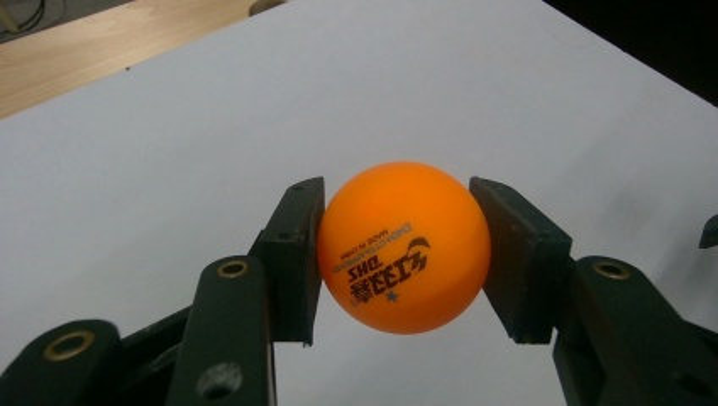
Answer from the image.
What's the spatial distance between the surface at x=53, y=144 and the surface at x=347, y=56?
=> About 8.8 inches.
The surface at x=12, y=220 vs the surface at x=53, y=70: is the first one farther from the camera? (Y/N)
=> N.
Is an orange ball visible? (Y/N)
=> Y.
